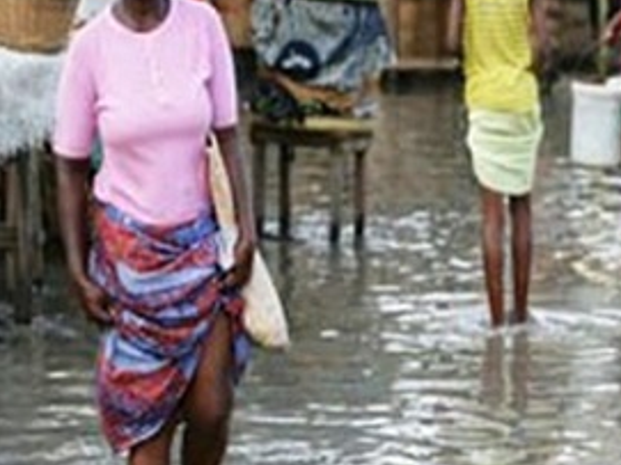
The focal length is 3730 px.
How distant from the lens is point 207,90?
30.2ft

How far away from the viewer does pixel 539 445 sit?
11250 millimetres

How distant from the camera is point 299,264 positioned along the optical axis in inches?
604

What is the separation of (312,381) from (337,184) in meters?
3.63

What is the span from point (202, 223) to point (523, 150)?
15.1 feet

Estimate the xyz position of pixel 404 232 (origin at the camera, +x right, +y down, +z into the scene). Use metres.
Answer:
(0.41, 0.00, 16.43)

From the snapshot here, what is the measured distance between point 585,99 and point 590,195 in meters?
1.89

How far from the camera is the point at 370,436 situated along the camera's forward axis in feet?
37.2

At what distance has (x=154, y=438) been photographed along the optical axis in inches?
364

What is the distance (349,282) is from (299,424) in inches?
131

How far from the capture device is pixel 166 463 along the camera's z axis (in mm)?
9330

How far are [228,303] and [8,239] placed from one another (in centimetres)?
440

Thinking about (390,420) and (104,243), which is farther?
(390,420)

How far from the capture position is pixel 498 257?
44.6 feet

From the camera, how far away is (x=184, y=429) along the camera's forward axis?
9524mm

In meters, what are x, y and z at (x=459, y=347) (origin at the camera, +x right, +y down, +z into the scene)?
(0.53, 0.41, 13.22)

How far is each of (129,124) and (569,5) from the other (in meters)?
16.4

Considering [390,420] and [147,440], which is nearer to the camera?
[147,440]

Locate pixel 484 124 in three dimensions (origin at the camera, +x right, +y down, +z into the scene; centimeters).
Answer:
(64, -39, 1365)

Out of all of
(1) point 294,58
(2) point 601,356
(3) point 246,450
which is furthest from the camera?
(1) point 294,58

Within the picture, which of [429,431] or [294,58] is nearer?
[429,431]

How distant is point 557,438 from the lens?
1140cm

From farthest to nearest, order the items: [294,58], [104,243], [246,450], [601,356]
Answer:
1. [294,58]
2. [601,356]
3. [246,450]
4. [104,243]
